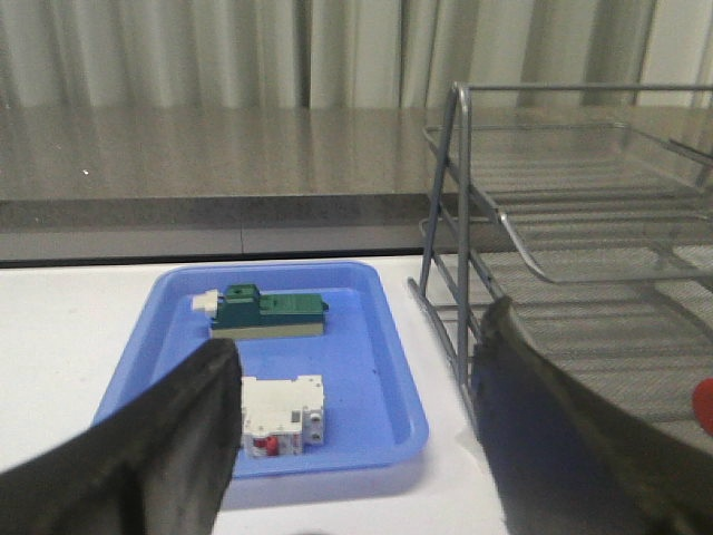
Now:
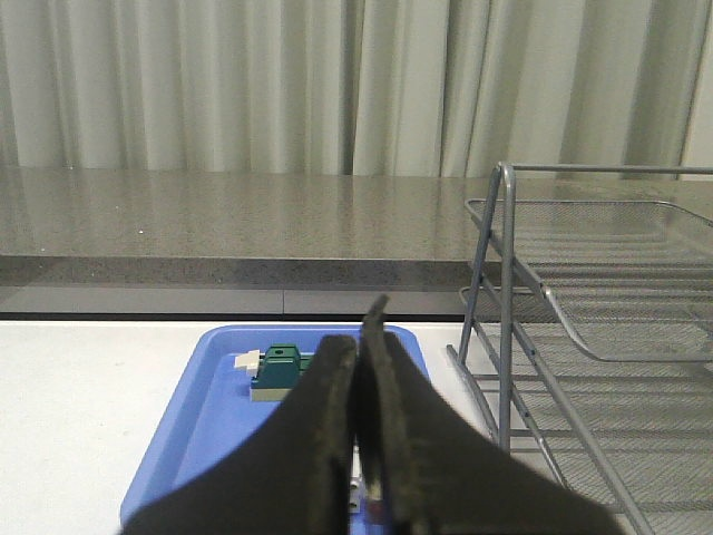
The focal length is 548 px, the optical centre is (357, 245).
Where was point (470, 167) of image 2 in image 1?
[430, 97]
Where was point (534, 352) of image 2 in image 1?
[489, 279]
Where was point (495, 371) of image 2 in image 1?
[454, 301]
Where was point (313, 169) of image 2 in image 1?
[269, 103]
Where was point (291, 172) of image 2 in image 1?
[245, 106]
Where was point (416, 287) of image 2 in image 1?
[376, 220]
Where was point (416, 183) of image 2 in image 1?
[375, 115]
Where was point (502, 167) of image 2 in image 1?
[458, 88]
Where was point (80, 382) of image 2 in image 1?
[32, 331]
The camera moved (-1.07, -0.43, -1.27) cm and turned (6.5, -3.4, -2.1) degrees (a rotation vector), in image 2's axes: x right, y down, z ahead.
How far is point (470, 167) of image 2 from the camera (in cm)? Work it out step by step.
In image 1: (430, 97)
Lens distortion: small
Without the rotation = (430, 97) rotated by (-6.5, 3.4, 2.1) degrees = (466, 164)
Disparity in x = 466 - 470 = -4 px, too small to triangulate
Estimated depth ≈ 119.0 cm
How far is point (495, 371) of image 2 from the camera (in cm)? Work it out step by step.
In image 1: (454, 301)
Lens distortion: small
Without the rotation = (454, 301) rotated by (-6.5, 3.4, 2.1) degrees = (487, 370)
Disparity in x = 487 - 495 = -8 px, too small to triangulate
Estimated depth ≈ 64.2 cm
